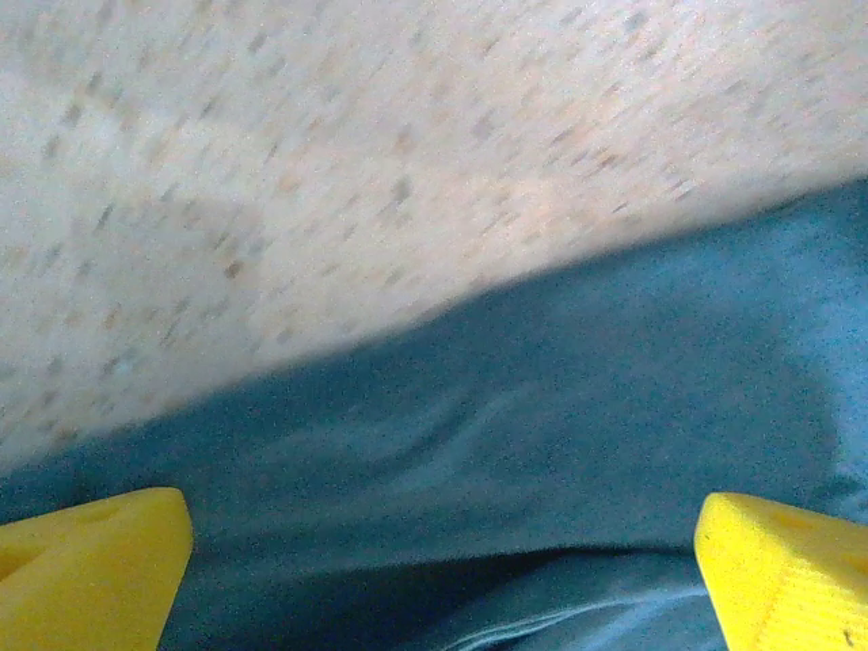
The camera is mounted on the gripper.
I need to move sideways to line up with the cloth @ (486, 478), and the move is 1 cm to the right.
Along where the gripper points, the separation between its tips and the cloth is 3 cm.
